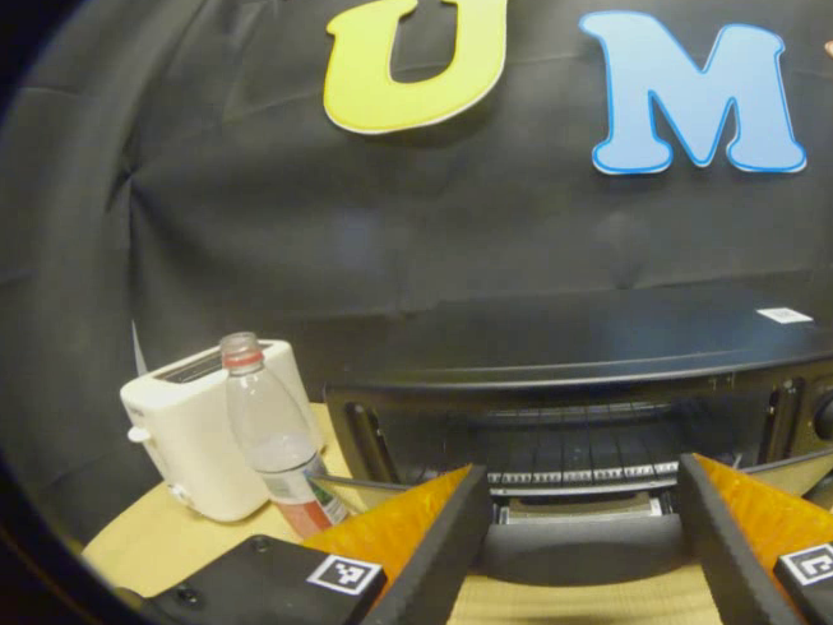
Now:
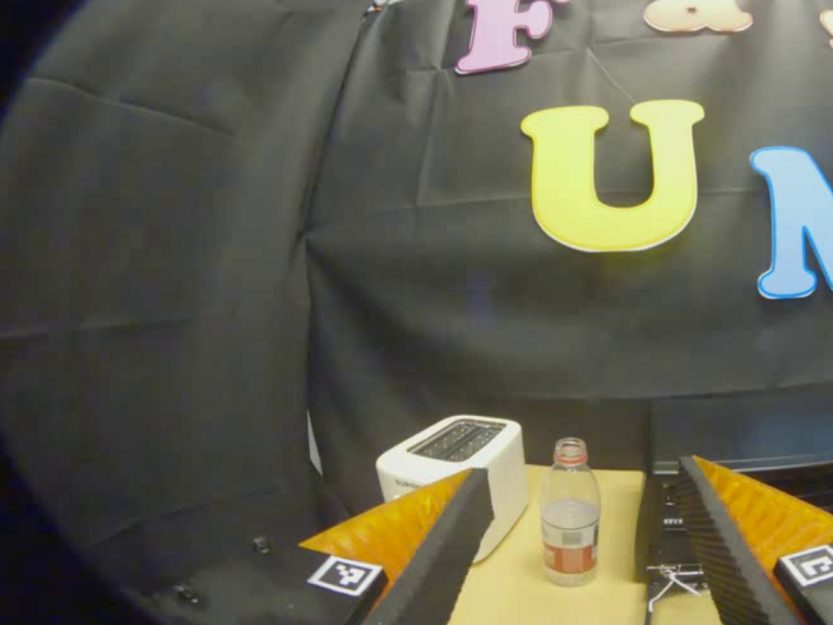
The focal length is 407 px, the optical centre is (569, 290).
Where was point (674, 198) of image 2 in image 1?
[476, 65]
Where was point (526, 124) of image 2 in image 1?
[332, 24]
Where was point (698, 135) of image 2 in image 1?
[515, 6]
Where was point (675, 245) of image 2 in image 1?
[485, 120]
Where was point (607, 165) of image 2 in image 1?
[409, 46]
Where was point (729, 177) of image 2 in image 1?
[553, 45]
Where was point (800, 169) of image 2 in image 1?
[645, 32]
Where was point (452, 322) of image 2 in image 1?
[246, 242]
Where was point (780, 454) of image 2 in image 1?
[557, 359]
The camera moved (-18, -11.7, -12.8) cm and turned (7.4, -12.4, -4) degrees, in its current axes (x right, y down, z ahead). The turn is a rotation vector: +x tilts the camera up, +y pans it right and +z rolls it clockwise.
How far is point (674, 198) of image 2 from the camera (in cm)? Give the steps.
Same point in image 1: (476, 65)
Lens distortion: too large to triangulate
Estimated depth: about 69.3 cm
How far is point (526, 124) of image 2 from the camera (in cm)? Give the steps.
Same point in image 1: (332, 24)
Lens distortion: too large to triangulate
Estimated depth: about 75.0 cm
